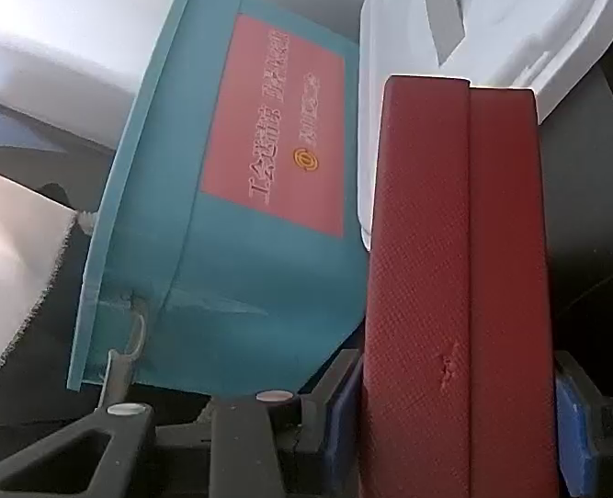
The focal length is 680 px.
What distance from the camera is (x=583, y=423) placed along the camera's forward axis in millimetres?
97

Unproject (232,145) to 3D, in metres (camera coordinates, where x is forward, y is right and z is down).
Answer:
(0.371, -0.041, -0.056)

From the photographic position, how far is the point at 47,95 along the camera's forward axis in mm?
677

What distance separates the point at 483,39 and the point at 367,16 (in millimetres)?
207

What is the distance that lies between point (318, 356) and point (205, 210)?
0.115 metres

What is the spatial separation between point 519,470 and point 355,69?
15.56 inches

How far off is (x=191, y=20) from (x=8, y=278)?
10.01 inches

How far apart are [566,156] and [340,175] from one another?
180 millimetres

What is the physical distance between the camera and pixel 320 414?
104 millimetres

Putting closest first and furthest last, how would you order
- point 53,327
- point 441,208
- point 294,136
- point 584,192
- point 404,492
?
point 404,492 → point 441,208 → point 584,192 → point 294,136 → point 53,327

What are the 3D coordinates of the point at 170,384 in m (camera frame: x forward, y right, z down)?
(0.423, -0.088, 0.085)

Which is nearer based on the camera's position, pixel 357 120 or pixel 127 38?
pixel 357 120

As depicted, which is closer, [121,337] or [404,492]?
[404,492]

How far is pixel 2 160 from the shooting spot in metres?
0.655

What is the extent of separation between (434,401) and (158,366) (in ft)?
1.010

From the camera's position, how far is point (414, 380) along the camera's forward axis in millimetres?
118

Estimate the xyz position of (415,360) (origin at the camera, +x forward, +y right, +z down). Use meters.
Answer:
(0.120, 0.019, 0.020)

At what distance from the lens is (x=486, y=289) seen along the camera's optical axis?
0.124 metres

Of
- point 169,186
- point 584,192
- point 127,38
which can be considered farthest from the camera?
point 127,38

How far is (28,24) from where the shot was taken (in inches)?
24.01

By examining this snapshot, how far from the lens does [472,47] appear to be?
291mm

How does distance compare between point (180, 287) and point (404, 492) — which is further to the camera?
point (180, 287)

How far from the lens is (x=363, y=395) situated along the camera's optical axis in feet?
0.393
